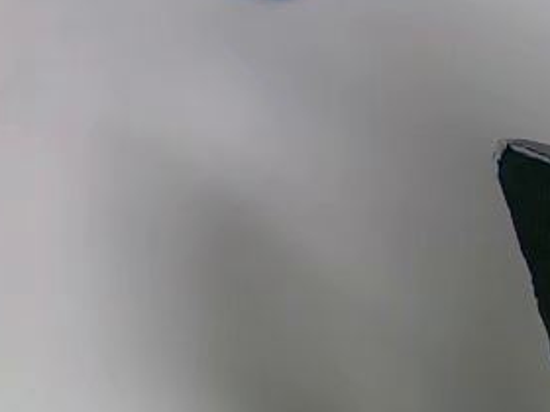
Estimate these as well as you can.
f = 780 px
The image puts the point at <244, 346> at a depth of 6.8 in.
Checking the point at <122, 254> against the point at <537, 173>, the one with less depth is the point at <537, 173>.
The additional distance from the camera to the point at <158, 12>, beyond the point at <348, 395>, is 1.9 in.
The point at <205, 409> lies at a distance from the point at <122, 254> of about 1.6 in.
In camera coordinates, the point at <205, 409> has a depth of 6.6 in.
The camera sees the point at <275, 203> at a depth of 7.4 in.
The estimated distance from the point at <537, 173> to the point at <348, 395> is 3.3 in.
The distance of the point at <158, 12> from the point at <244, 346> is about 3.9 in.
